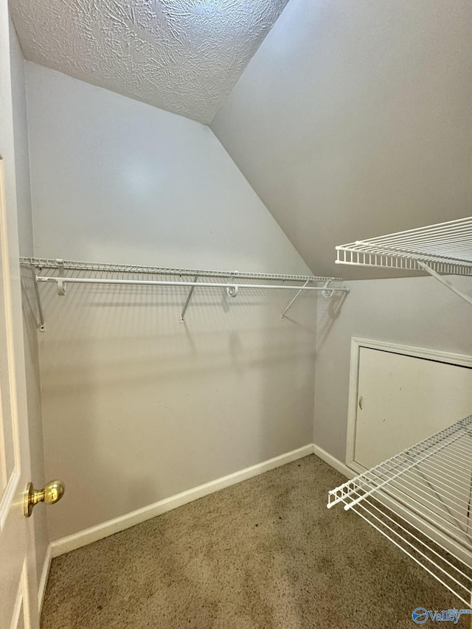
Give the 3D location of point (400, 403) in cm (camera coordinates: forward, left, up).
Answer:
(170, -106, -58)

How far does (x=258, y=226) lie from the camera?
6.10 ft

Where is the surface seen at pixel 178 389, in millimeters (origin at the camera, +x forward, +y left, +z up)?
(1675, 363, -478)

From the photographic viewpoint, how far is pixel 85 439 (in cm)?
143

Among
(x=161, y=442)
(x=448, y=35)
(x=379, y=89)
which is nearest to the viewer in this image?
(x=448, y=35)

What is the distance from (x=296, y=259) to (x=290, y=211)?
0.43m

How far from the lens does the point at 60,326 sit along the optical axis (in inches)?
52.4

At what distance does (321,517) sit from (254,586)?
59cm

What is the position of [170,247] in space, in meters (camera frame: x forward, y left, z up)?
(1.58, 0.39, 0.40)

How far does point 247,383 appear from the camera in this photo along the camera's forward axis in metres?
1.94

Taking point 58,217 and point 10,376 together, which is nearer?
point 10,376

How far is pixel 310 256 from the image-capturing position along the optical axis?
2.00 m

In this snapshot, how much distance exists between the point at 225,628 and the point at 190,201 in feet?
6.88

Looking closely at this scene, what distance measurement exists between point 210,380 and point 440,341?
1389 mm

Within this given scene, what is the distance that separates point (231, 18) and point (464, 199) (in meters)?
1.17

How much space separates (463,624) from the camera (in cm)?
109

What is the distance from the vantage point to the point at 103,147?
1.36 m

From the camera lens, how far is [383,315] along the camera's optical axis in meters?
1.77

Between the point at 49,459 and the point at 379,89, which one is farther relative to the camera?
the point at 49,459

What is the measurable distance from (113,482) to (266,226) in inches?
74.2

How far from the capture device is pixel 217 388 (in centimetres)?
182

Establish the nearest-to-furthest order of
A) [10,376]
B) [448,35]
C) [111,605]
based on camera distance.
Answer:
[10,376] < [448,35] < [111,605]
